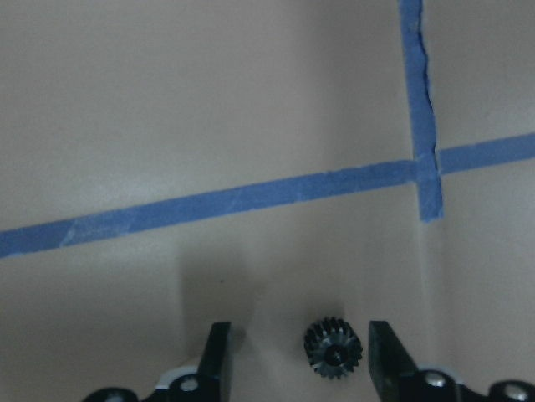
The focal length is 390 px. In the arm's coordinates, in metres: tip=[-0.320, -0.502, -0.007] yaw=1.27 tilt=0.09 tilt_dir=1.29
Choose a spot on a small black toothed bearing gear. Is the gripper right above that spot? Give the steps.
Small black toothed bearing gear: pixel (333, 348)
Where the gripper would land: (299, 341)
Gap right in the image ≈ 0.012 m
Gap up in the image ≈ 0.001 m
Image right, in the arm's axes = (cos(yaw), sin(yaw)) = (cos(1.27), sin(1.27)) = (0.296, 0.955)
Image up, in the arm's axes = (-sin(yaw), cos(yaw)) = (-0.955, 0.296)
Move = gap right × image right + gap up × image up = 0.012 × (0.296, 0.955) + 0.001 × (-0.955, 0.296) = (0.003, 0.012) m
Target = tip + move = (-0.320, -0.502) + (0.003, 0.012) = (-0.317, -0.490) m
Length of the move = √(0.003² + 0.012²) = 0.012 m
Lined up (within 0.02 m)? 0.012 < 0.02, so yes
